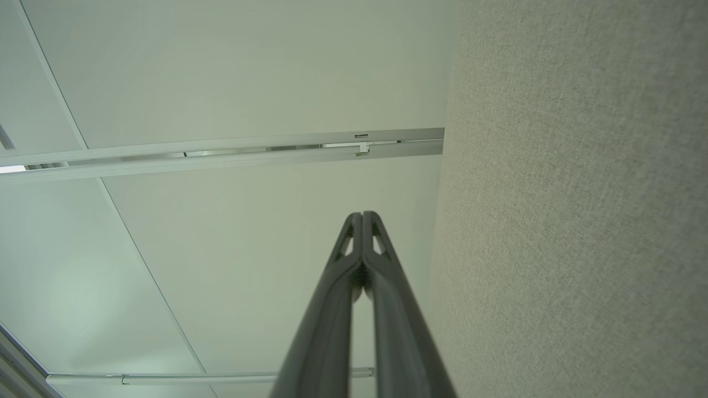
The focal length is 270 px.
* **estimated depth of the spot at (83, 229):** 28 inches.
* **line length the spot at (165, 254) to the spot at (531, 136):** 35 inches.
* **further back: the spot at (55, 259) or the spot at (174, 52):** The spot at (55, 259).
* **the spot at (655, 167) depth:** 4 inches.
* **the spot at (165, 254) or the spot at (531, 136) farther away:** The spot at (165, 254).
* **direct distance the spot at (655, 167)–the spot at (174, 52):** 28 inches.
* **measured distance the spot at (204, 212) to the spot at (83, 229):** 13 inches.
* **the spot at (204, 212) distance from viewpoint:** 28 inches.
